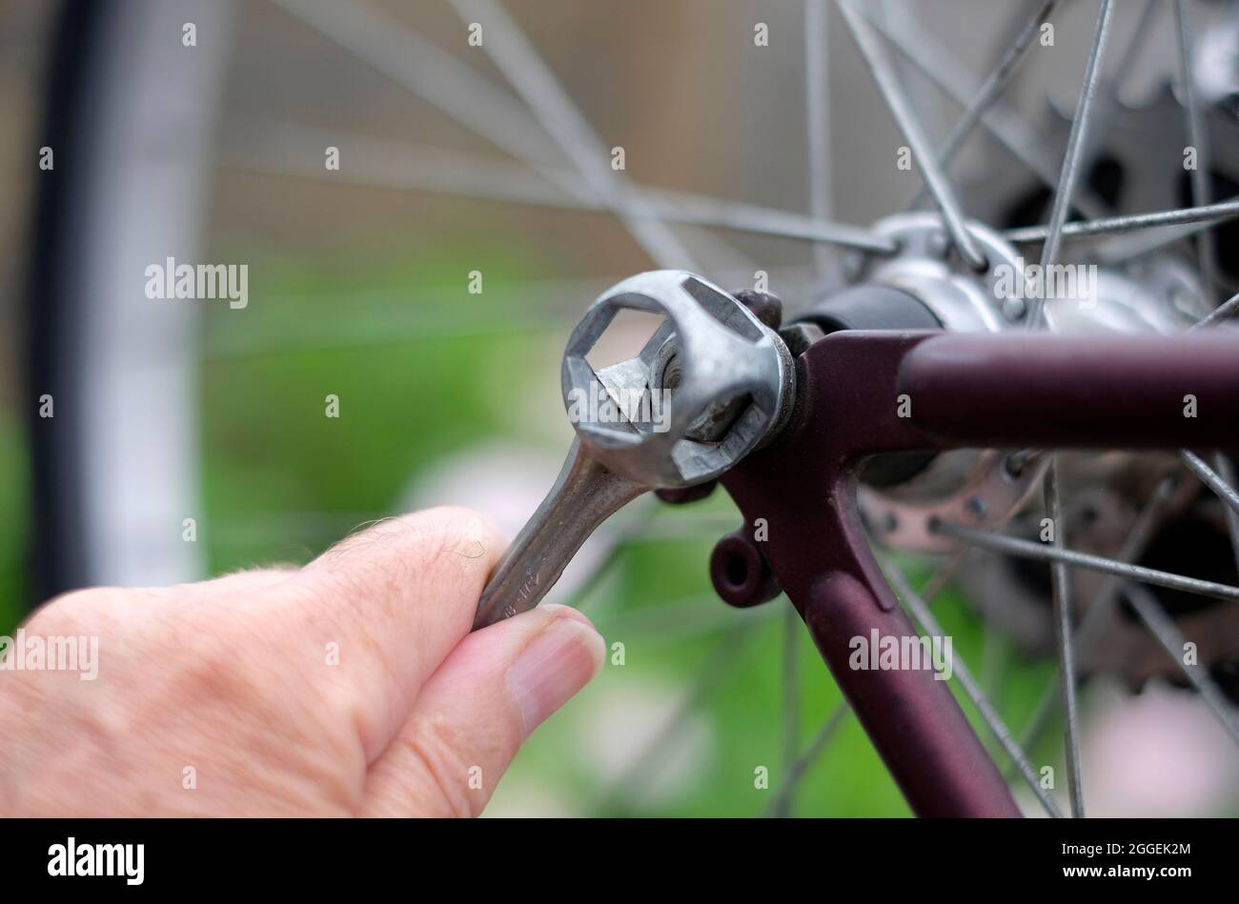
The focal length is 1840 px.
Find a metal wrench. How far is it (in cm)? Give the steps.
Location: (647, 421)
Opposite edges: (474, 627), (743, 305)
Size in pixels = √((743 - 474)² + (627 - 305)²) = 420 px
Real size ≈ 6.8 cm
Depth = focal length · real size / size in pixels = 1840 · 6.8 / 420 = 29.8 cm
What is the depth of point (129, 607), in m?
0.315
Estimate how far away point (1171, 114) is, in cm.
40.0
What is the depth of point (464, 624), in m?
0.316
